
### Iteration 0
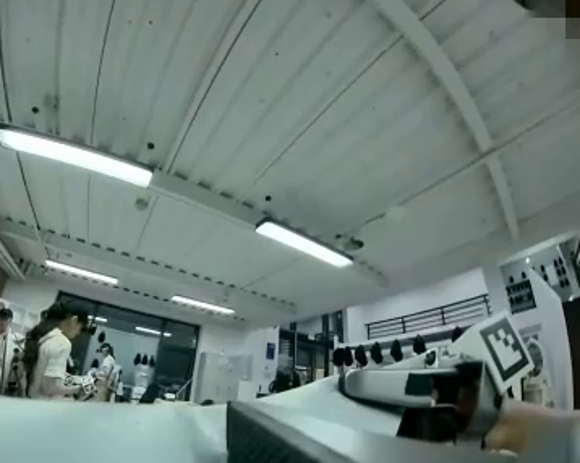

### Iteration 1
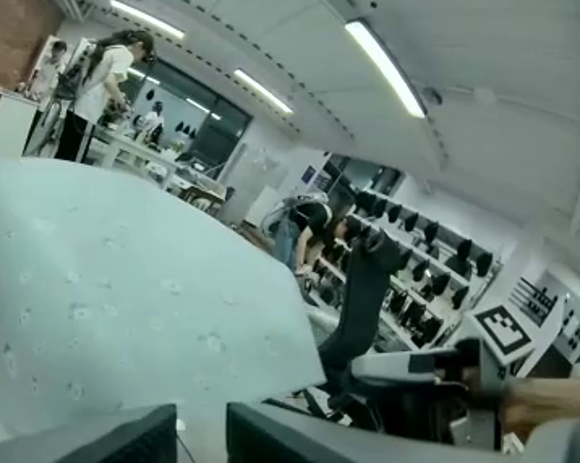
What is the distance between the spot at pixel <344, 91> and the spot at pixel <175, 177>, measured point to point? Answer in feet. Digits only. 9.5
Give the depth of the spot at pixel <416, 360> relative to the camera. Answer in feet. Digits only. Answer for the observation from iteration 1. 0.6
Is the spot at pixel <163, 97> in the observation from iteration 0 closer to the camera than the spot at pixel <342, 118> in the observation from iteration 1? Yes.
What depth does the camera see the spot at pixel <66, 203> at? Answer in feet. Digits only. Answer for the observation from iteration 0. 6.9
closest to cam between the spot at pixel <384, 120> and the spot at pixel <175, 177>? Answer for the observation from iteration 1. spot at pixel <175, 177>
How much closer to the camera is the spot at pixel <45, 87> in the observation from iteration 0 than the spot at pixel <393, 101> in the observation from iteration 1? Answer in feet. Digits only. 6.9
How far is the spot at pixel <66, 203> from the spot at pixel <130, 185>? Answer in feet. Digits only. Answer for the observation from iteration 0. 3.4
